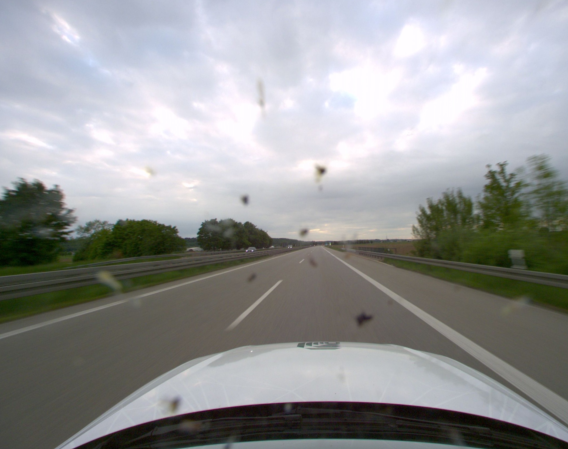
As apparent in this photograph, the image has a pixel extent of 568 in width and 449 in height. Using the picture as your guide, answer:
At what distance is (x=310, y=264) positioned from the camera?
21376 millimetres

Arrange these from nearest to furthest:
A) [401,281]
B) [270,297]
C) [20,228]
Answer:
[270,297], [401,281], [20,228]

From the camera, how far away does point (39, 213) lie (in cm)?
2991

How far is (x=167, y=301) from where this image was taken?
773 centimetres

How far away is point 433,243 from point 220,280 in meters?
15.3

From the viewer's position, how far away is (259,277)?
12913 millimetres

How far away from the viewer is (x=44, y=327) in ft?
18.5

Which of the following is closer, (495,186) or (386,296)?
(386,296)

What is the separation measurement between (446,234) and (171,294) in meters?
16.0

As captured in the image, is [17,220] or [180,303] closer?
[180,303]

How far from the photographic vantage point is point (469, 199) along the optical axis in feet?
76.9

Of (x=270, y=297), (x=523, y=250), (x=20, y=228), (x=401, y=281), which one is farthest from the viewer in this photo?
(x=20, y=228)

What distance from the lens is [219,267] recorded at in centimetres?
1894

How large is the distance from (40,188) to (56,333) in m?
33.8

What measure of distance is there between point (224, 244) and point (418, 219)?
211ft

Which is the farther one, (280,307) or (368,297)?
(368,297)

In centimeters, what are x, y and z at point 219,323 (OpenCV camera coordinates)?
(-126, 196, 529)

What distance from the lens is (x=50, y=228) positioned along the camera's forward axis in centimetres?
3145

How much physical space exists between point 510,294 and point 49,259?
3897 cm

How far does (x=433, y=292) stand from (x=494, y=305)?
192 centimetres

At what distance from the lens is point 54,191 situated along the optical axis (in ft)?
105

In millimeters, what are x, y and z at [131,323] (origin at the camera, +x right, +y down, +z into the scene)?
(-3035, 1995, 5568)

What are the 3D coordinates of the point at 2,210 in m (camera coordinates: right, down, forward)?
(-27.42, -1.16, 29.53)
